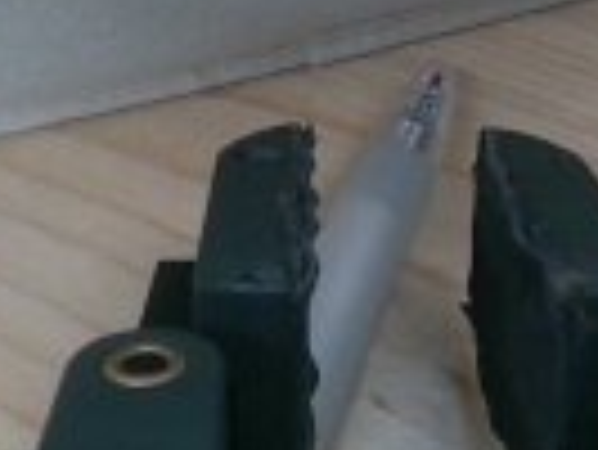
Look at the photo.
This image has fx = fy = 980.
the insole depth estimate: not in frame
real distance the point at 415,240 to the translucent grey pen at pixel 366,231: 0.019m
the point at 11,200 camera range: 0.134m
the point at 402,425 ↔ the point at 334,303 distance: 0.017m
